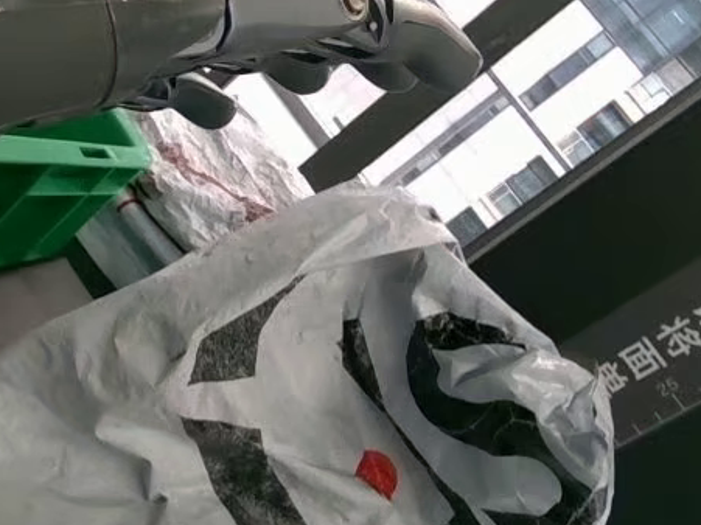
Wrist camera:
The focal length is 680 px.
### How far back from the lens is point (543, 222)?
1) 0.30 metres 2) 0.54 metres 3) 0.97 metres
1

### In this picture, how far from the camera is point (666, 449)?
1) 0.29 metres 2) 0.19 metres 3) 0.09 metres 4) 0.13 metres
1

### Say whether point (664, 446) sits closer to the lens than point (174, 233) does.
1) No 2) Yes
2

### Distance of point (694, 384) from the lens?
1) 1.03 metres 2) 0.54 metres 3) 1.95 metres 4) 0.29 metres
4

